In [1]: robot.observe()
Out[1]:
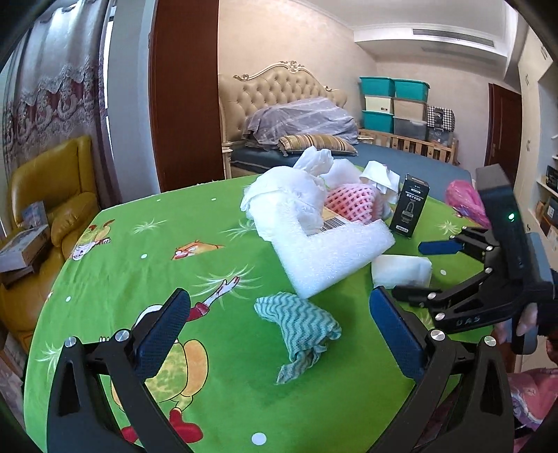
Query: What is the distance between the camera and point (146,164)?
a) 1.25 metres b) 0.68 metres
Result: a)
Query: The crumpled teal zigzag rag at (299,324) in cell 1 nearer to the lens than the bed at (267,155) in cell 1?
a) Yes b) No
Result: a)
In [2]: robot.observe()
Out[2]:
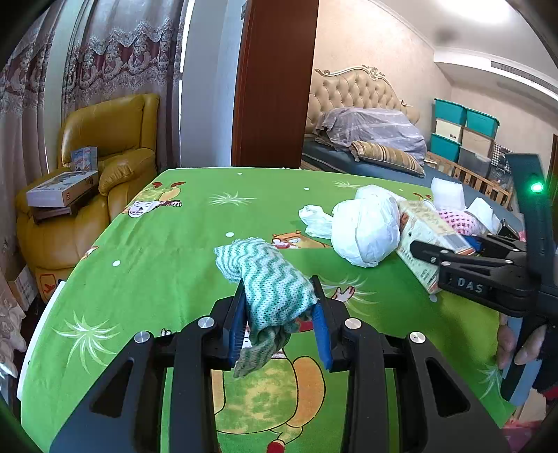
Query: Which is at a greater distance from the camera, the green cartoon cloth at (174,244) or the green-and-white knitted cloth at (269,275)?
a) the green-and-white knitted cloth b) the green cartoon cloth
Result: b)
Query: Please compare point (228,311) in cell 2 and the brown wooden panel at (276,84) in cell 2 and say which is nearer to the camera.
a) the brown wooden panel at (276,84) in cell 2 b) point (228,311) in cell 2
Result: b)
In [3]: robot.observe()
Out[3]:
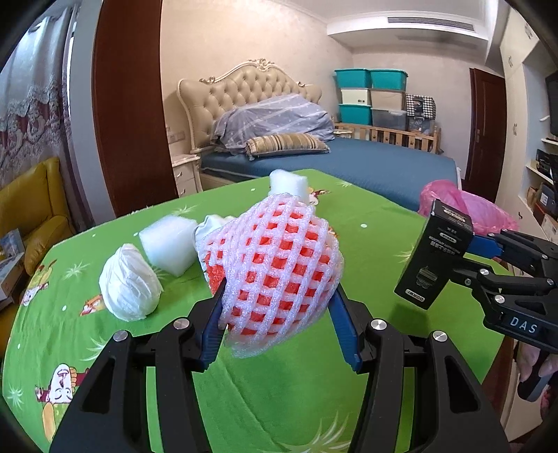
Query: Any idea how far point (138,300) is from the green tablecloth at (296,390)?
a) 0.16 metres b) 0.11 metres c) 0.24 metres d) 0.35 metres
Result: a)
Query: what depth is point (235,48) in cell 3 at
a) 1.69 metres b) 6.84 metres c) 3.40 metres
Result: a)
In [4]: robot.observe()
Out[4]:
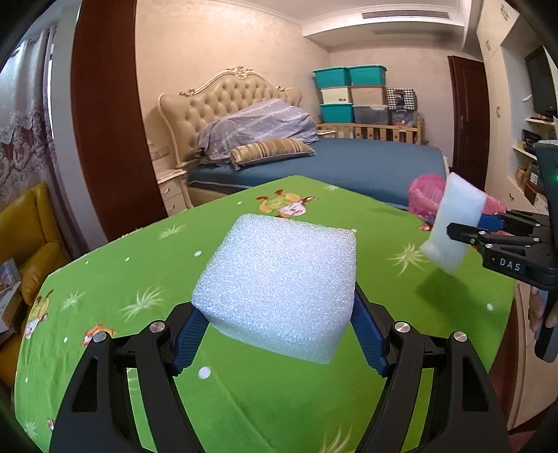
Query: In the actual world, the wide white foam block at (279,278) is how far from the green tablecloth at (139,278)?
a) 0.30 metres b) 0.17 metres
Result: a)
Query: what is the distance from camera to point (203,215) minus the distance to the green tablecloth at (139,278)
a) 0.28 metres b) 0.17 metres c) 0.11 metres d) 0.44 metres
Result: b)
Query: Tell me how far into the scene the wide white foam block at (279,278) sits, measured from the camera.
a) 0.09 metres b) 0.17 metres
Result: a)
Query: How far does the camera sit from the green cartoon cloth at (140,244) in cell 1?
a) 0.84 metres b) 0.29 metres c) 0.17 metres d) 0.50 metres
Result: b)
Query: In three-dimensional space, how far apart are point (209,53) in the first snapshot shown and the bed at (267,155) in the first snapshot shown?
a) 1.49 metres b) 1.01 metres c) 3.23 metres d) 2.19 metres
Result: b)
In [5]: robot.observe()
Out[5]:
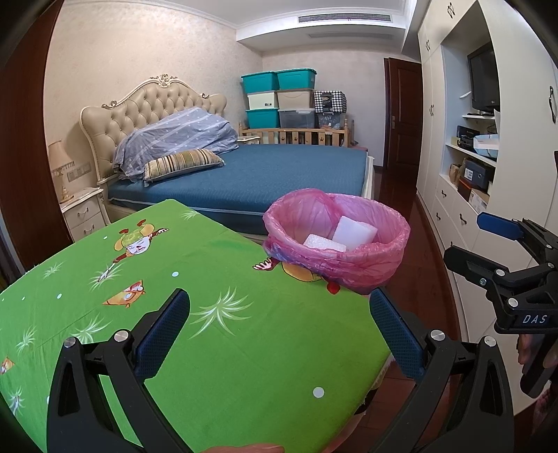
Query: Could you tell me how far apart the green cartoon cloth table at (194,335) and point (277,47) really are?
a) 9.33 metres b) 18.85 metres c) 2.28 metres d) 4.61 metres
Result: d)
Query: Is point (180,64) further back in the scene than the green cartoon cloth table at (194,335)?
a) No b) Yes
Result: b)
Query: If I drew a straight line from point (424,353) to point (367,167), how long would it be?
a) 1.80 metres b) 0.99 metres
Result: a)
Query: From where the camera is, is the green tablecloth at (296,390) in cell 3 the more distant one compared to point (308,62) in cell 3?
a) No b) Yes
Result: a)
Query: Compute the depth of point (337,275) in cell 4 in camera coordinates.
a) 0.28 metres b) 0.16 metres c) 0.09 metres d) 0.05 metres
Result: c)
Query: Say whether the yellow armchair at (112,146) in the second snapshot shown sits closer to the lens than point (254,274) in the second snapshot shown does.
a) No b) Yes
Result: a)
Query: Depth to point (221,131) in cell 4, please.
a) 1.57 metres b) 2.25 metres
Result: a)
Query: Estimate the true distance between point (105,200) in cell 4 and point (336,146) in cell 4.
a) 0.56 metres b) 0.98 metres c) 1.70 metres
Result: c)
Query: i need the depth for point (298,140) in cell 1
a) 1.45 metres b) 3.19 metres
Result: a)
